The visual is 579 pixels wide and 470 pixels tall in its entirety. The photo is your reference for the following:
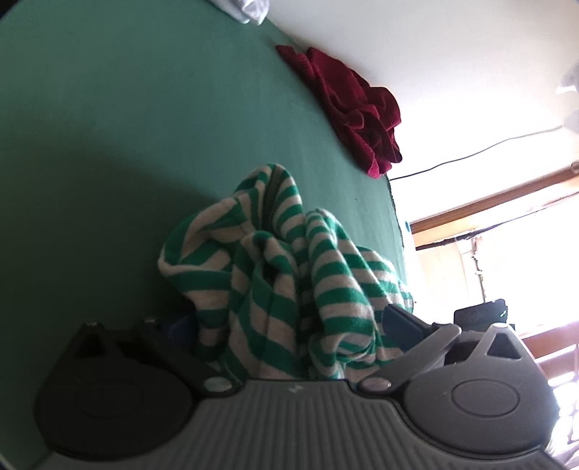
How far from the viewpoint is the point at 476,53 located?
0.459m

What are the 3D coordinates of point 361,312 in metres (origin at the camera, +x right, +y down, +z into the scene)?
(0.029, 0.033, 0.115)

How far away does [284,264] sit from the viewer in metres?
0.127

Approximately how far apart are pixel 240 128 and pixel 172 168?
0.100 meters

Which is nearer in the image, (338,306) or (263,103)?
(338,306)

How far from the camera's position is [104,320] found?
0.105m

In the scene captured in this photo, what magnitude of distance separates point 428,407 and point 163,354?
75mm

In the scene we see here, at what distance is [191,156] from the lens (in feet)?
0.608

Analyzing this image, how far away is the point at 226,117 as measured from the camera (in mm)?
229

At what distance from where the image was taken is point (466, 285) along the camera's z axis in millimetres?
2109

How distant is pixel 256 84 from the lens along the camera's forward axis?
289 millimetres

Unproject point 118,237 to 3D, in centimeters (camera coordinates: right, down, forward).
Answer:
(-9.8, -0.1, 12.5)

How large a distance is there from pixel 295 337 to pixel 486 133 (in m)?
1.047

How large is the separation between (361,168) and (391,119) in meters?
0.186

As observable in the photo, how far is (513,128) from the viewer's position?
2.361 feet

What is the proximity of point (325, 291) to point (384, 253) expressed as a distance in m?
0.379

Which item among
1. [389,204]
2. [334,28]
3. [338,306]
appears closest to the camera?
[338,306]

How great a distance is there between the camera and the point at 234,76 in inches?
10.08

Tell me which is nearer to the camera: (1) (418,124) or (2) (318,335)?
(2) (318,335)

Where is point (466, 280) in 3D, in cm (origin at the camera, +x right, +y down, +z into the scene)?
(155.9, 38.3, 211.3)

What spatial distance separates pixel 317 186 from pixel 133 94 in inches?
9.46

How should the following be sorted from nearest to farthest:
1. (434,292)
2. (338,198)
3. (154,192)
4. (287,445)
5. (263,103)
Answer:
(287,445) → (154,192) → (263,103) → (338,198) → (434,292)

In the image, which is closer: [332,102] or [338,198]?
[338,198]
